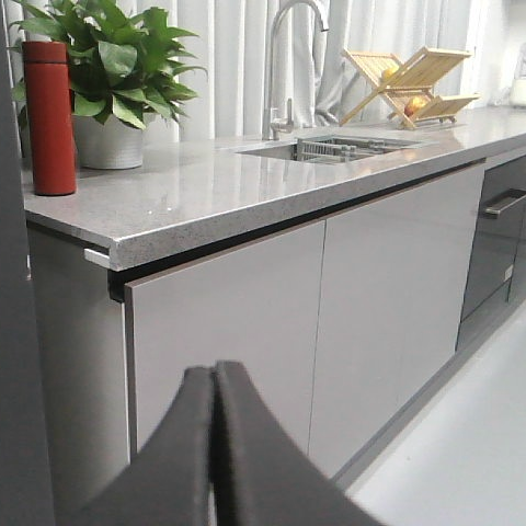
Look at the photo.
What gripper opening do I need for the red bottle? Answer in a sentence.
To fit around the red bottle, the fingers should spread 6.4 cm.
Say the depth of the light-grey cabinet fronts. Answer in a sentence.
The light-grey cabinet fronts appears at a camera distance of 102.7 cm.
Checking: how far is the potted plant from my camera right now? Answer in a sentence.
The depth of the potted plant is 100.9 cm.
